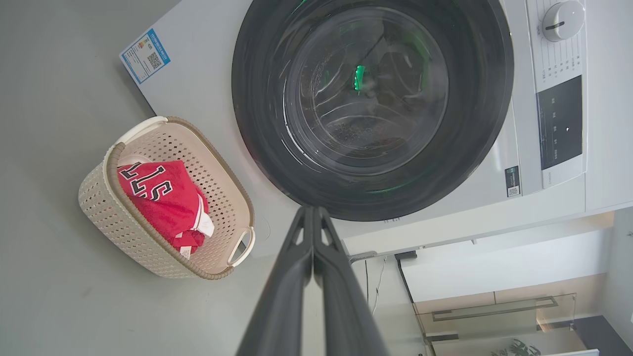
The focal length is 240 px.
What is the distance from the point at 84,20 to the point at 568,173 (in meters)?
0.962

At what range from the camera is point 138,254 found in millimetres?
364

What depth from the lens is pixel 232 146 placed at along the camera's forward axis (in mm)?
499

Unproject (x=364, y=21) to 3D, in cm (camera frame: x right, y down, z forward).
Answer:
(7.9, -28.4, 39.7)

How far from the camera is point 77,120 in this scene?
1.189 feet

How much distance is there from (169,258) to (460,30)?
1.843 ft

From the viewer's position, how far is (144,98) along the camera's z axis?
49.4 centimetres

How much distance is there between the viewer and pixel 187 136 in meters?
0.445

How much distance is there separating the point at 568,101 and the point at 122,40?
861mm

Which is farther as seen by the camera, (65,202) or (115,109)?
(115,109)

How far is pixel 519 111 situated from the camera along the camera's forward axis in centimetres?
42.1

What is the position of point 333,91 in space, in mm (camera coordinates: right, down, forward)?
(30, -193, 471)

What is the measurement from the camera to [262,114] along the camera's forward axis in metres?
0.448

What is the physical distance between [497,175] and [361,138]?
0.911 ft

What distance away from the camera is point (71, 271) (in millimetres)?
313

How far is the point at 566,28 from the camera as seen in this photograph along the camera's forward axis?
354 mm

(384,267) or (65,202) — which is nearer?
(65,202)

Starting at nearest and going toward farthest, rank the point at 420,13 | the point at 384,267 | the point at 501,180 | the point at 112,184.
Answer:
the point at 112,184 < the point at 420,13 < the point at 501,180 < the point at 384,267

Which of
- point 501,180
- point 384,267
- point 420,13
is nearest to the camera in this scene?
point 420,13

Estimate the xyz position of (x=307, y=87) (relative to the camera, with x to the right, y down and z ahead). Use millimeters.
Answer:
(-20, -195, 457)

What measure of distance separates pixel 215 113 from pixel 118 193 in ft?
0.810

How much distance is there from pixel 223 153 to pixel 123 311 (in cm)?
32.2

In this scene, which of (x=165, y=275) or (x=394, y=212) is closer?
(x=165, y=275)
